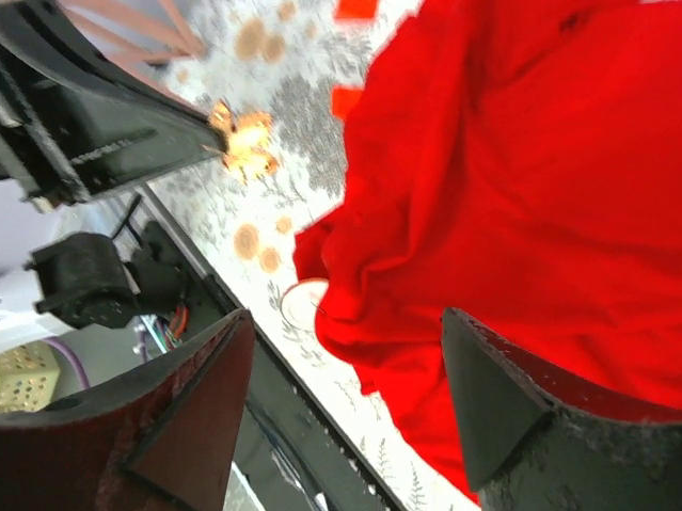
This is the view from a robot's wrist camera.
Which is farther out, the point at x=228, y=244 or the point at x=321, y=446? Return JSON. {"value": "point at x=228, y=244"}
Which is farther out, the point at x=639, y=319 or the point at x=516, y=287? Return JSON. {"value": "point at x=516, y=287"}
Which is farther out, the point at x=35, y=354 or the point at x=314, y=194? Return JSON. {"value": "point at x=35, y=354"}
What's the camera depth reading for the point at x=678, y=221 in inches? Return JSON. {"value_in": 10.6}
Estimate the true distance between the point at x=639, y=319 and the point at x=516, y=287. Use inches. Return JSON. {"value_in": 3.0}
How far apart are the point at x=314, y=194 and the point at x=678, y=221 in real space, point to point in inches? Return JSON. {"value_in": 11.3}
